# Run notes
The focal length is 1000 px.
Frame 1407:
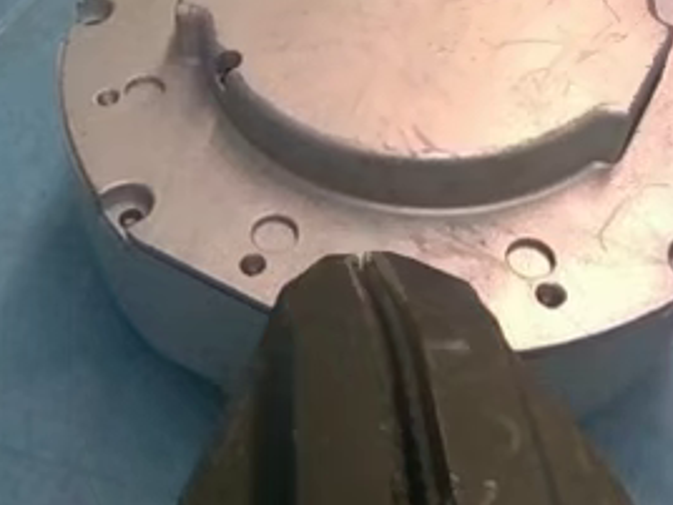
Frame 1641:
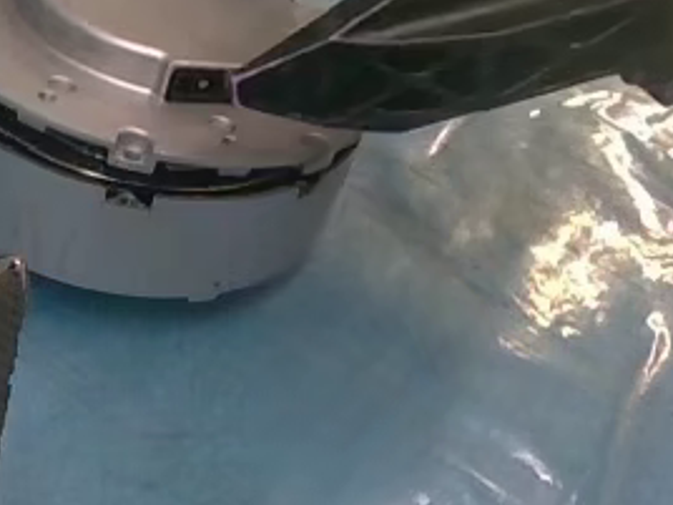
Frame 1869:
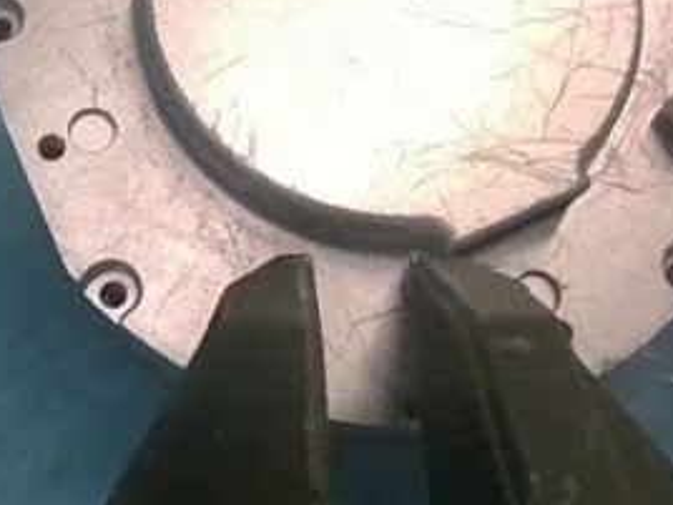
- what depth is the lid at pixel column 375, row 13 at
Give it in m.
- Approx. 0.112 metres.
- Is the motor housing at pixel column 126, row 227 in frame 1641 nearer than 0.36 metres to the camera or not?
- Yes.
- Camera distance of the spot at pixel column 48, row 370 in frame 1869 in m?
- Approx. 0.128 metres.
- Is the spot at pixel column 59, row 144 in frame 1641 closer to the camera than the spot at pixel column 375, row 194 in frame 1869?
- No.
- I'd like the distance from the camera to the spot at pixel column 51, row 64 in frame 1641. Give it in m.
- Approx. 0.169 metres.
